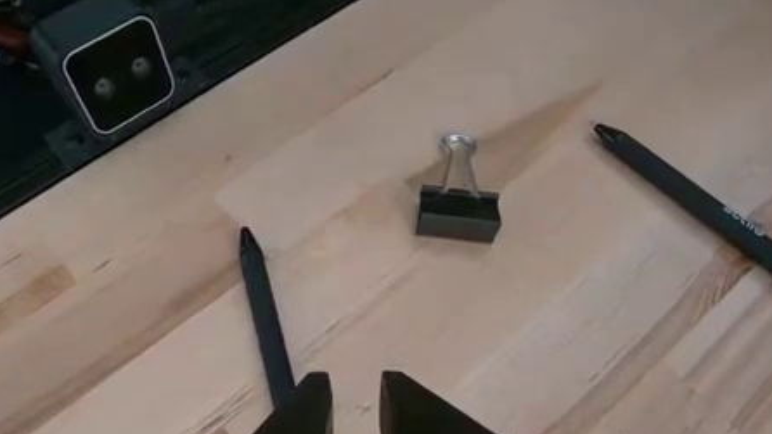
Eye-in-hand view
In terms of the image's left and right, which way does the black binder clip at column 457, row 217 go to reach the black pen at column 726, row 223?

Right.

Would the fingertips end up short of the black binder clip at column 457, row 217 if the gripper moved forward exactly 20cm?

Nope.

